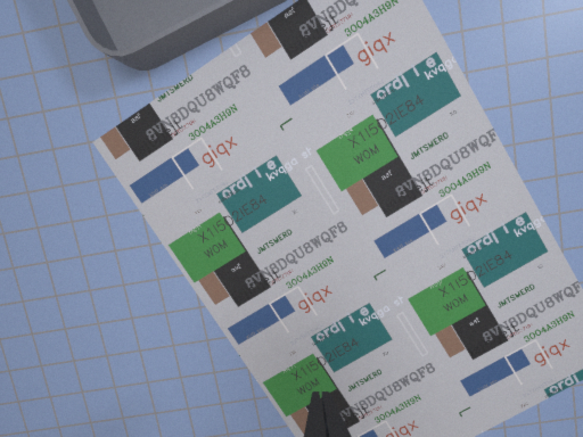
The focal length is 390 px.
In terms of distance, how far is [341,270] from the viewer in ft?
0.820

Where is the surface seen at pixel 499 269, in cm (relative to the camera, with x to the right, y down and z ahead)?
(13.1, 3.2, 24.7)

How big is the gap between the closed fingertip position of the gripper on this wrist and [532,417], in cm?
20.6

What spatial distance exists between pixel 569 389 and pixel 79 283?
1.081 ft

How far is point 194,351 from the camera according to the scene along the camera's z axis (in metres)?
0.262

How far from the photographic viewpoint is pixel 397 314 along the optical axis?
25.3 centimetres

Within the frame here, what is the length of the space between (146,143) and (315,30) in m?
0.123

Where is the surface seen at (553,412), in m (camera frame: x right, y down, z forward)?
(0.174, 0.129, 0.260)

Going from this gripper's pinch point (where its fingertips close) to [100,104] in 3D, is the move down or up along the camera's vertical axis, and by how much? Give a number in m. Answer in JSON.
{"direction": "up", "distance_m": 0.133}

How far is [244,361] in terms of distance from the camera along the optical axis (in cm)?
26.1

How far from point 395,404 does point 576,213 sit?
0.548ft

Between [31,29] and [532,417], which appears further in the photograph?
[532,417]

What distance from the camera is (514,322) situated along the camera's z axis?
0.252m

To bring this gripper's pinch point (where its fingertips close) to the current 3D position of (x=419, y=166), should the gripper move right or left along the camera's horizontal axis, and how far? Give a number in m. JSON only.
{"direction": "right", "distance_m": 0.068}

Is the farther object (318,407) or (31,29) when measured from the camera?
(31,29)

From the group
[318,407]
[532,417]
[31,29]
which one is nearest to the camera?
[318,407]

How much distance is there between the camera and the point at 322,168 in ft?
0.790

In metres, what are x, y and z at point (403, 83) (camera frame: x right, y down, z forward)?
(0.066, -0.080, 0.232)

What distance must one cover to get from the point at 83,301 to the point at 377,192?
0.203m

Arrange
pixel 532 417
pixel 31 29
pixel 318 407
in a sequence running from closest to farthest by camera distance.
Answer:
1. pixel 318 407
2. pixel 31 29
3. pixel 532 417

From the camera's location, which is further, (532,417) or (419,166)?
(532,417)

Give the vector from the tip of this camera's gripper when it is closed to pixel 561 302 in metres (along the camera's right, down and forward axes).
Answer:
(0.161, -0.010, 0.110)

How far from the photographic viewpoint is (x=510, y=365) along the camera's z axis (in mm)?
256

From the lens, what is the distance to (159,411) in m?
0.269

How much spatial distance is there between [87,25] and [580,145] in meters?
0.285

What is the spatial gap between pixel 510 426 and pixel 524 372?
0.129 ft

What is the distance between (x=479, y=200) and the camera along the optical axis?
0.790ft
